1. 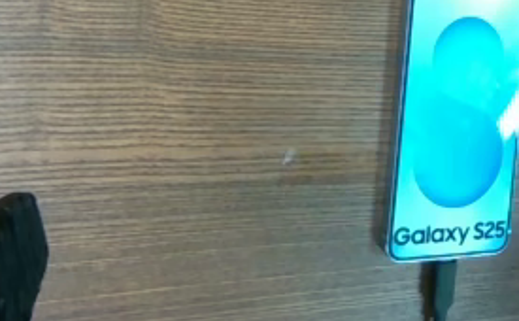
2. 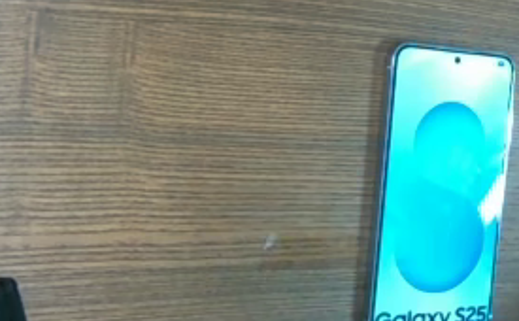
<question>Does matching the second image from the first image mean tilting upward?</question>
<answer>yes</answer>
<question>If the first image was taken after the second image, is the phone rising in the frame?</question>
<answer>yes</answer>
